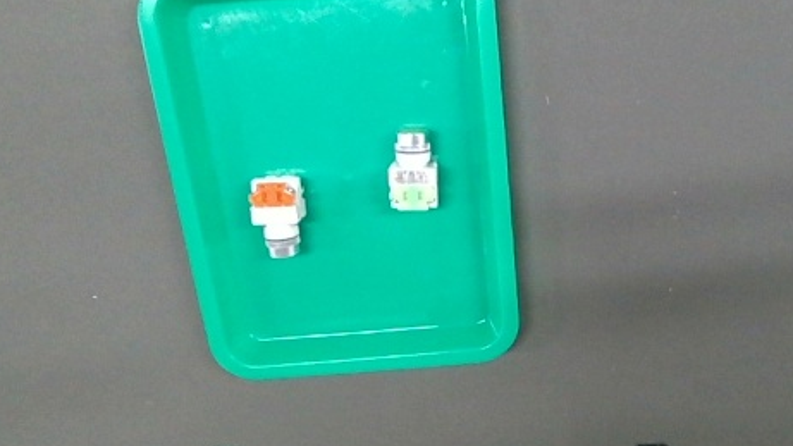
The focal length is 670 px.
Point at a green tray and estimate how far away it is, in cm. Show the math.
Position in the image: (291, 66)
Endpoints: (173, 180), (505, 149)
Size in pixels = sqrt((505 - 173)**2 + (180 - 149)**2) = 333 px
Actual size ~ 26.2 cm
Depth = focal length * actual size / size in pixels = 670 * 26.2 / 333 = 52.7 cm
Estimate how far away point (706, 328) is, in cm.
59.3
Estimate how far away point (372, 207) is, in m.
0.557
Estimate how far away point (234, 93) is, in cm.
52.9
